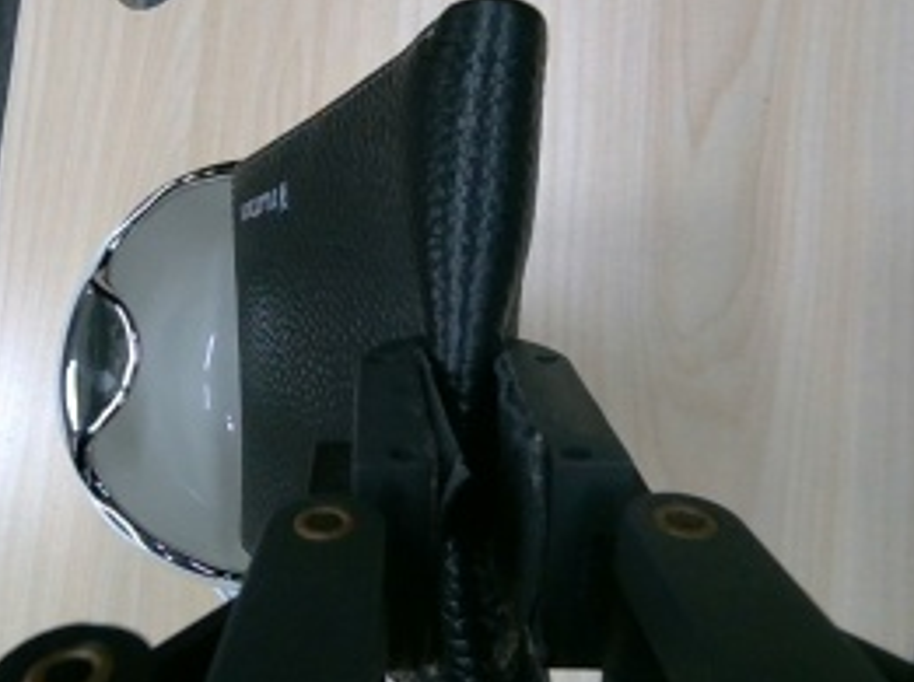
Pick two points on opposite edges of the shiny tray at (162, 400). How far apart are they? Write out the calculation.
Actual span ≈ 10.4 cm
Opposite edges: (144, 200), (156, 553)
Apparent span = sqrt((156 - 144)^2 + (553 - 200)^2) = 353 px
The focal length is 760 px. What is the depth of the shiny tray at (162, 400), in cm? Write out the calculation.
Distance from the camera = focal length * actual span / apparent span = 760 * 10.4 / 353 = 22.4 cm
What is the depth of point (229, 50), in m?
0.350
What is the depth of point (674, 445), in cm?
27.0
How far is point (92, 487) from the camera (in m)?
0.212
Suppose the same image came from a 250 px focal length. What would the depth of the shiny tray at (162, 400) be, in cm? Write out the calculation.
Distance from the camera = focal length * actual span / apparent span = 250 * 10.4 / 353 = 7.4 cm
